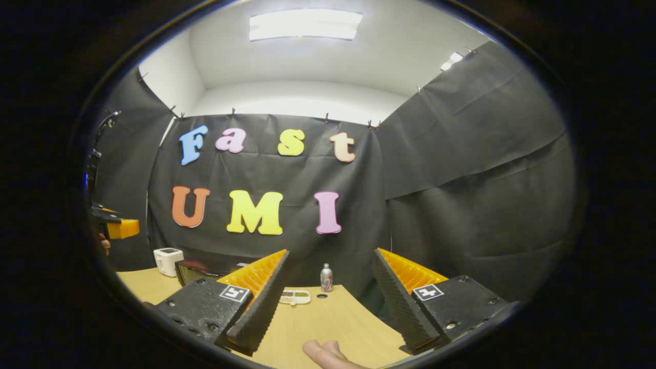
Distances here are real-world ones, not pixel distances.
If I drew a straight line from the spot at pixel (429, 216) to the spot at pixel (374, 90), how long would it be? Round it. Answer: approx. 254 centimeters
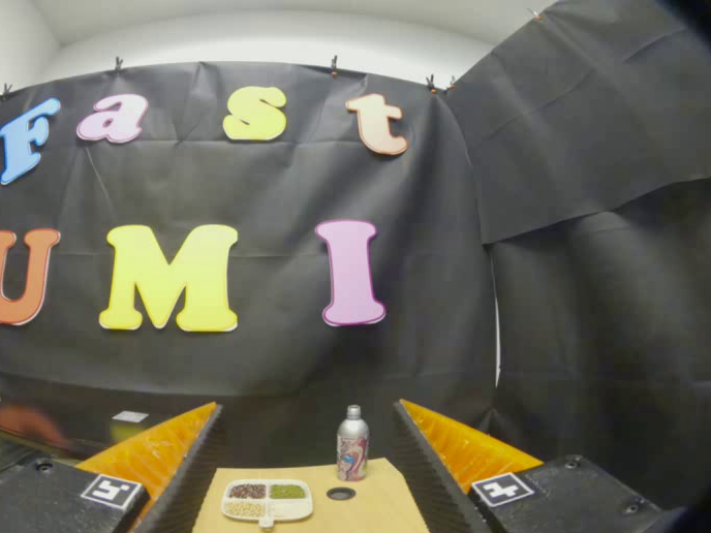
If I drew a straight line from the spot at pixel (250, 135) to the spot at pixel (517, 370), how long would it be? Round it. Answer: approx. 110 centimeters
